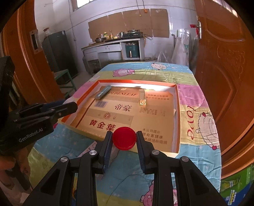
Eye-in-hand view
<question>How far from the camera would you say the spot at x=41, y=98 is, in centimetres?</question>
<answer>roughly 26.3 centimeters</answer>
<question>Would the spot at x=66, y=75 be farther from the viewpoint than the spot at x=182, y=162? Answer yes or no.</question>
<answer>yes</answer>
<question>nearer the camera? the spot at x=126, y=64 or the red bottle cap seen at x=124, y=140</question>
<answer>the red bottle cap seen at x=124, y=140</answer>
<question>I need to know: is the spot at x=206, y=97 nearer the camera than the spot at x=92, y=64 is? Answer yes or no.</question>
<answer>yes</answer>
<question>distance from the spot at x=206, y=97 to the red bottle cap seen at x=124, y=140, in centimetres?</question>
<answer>roughly 83.4 centimeters</answer>
